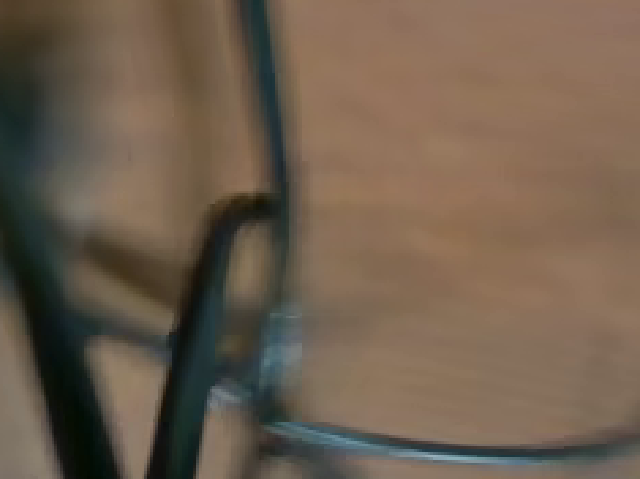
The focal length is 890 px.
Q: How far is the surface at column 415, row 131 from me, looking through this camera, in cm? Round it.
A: 24 centimetres
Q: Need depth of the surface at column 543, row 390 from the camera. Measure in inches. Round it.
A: 12 inches
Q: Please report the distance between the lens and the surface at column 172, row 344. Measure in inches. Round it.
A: 8 inches
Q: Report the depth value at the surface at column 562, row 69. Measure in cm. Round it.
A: 27 centimetres
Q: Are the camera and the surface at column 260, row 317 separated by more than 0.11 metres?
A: Yes
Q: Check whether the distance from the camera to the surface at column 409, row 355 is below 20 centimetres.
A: No
